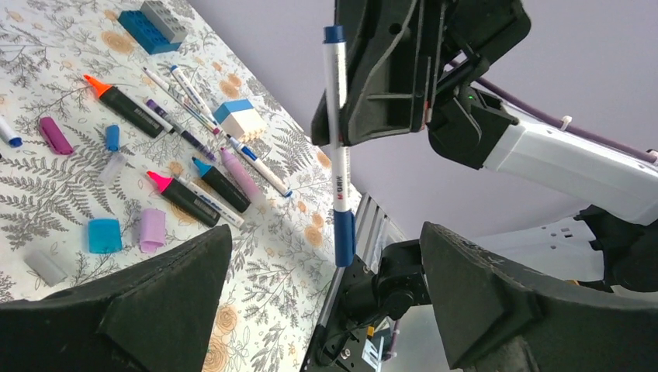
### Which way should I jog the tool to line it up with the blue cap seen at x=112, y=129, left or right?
left

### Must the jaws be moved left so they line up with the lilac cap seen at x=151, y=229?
yes

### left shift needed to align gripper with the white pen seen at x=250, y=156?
yes

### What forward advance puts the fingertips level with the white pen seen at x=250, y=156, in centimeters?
29.9 cm

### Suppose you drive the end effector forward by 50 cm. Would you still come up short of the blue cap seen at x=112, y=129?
no

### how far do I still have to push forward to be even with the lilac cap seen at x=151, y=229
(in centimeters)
10.6 cm

